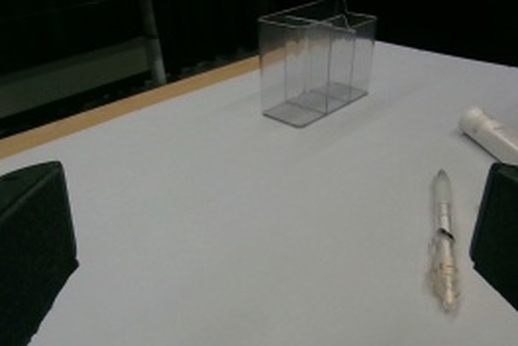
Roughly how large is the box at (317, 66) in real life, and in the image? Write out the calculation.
Real size ≈ 13.5 cm
Opposite edges: (317, 0), (317, 118)
Size in pixels = 118 - 0 = 118 px
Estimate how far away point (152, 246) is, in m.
0.301
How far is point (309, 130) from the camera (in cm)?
43.6
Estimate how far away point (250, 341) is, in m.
0.230
